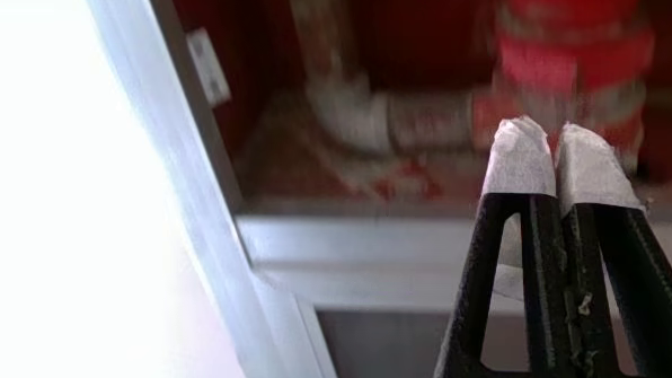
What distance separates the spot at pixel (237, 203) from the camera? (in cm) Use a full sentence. The range from the camera to the spot at pixel (237, 203) is 46.7 cm.
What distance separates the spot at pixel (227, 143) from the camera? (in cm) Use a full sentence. The range from the camera to the spot at pixel (227, 143) is 46.7 cm.
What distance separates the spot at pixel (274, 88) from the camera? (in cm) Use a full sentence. The range from the camera to the spot at pixel (274, 88) is 58.8 cm.
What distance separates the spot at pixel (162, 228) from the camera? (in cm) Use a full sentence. The range from the camera to the spot at pixel (162, 228) is 84.0 cm.
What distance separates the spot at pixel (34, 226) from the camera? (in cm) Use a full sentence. The range from the camera to the spot at pixel (34, 226) is 89.0 cm.
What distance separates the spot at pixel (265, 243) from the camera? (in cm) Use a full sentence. The range from the camera to the spot at pixel (265, 243) is 46.9 cm.
